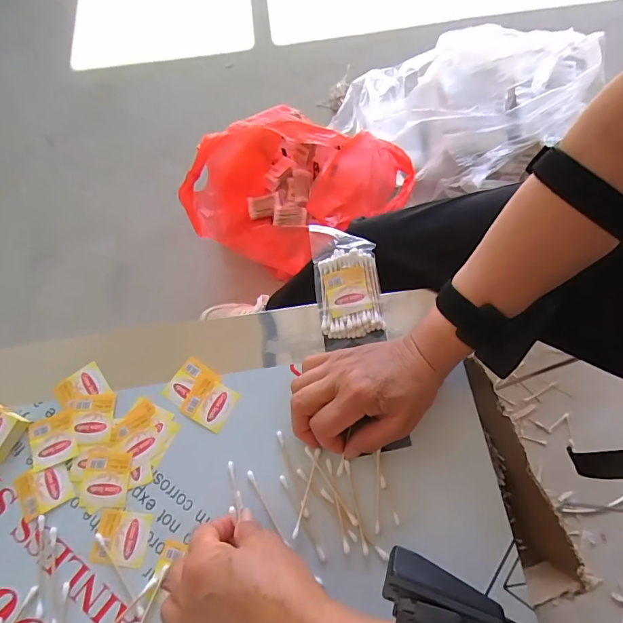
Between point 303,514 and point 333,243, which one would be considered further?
point 333,243

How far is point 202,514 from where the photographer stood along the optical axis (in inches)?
13.51

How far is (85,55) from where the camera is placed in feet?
5.13

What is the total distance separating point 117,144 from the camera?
3.861ft

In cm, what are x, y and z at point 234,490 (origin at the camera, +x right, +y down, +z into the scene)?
(-6.5, 15.1, 34.7)

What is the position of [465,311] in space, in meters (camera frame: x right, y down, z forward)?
(0.118, 0.000, 0.316)

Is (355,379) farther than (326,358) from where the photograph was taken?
No

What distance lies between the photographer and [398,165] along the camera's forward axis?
2.509 ft

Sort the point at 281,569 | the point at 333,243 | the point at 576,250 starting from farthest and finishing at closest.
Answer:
the point at 333,243
the point at 576,250
the point at 281,569

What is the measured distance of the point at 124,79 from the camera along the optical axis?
1.14 meters

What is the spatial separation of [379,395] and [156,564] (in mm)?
225

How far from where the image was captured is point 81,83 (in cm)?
112.3

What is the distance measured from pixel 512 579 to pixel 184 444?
0.948ft

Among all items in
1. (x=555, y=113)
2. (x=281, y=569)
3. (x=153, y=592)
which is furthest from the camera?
(x=555, y=113)

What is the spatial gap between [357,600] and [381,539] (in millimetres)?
46

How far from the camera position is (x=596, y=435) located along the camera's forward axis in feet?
2.25

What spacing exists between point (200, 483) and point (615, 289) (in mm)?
386

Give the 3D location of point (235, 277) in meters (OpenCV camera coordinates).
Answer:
(-0.168, -0.075, 0.901)

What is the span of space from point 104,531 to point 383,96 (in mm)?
864

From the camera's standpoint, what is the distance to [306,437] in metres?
0.35

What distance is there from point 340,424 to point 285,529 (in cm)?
9.8

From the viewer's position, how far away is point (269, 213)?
905 mm

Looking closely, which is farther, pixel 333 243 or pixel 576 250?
pixel 333 243
